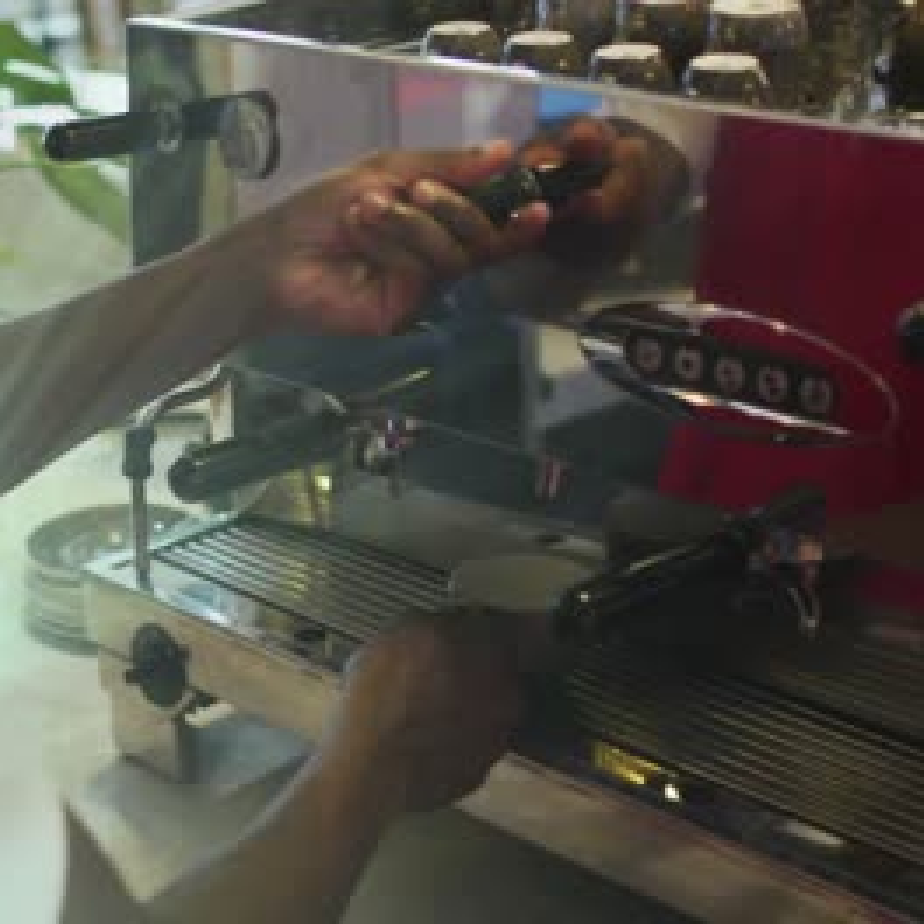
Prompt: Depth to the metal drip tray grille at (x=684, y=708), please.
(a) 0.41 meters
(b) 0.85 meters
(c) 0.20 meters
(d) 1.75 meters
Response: (d)

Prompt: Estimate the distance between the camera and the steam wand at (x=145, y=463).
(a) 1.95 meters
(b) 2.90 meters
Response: (a)

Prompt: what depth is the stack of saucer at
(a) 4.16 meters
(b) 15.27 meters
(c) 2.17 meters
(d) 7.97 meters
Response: (c)

